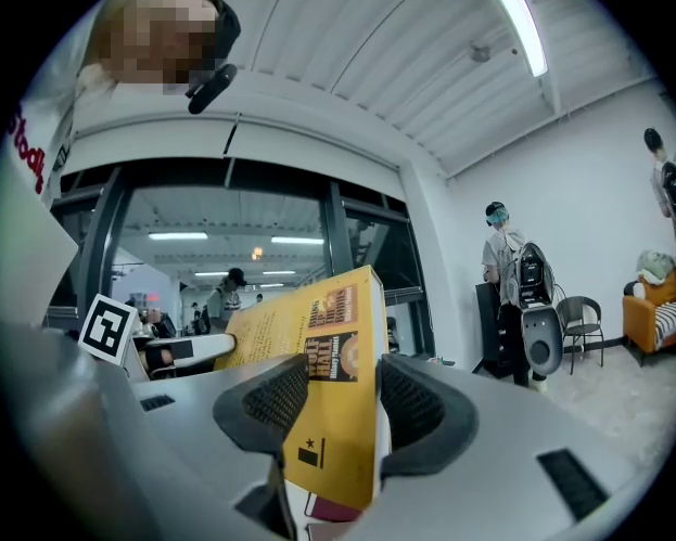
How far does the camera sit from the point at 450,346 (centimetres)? Relative to the camera, the point at 450,346 sits at a depth of 128.5 cm.
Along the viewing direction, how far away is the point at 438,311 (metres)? In this image, the depth of the point at 438,311 is roughly 1.409 m.
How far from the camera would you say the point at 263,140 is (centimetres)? The point at 263,140 lies at roughly 102.2 cm from the camera.
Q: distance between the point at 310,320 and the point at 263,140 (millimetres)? Straight-line distance, the point at 310,320 to the point at 263,140: 1488 mm.
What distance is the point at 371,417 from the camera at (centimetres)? From the viewpoint of this photo, the point at 371,417 is 6.9 cm away.
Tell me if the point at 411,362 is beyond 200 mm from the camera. nope
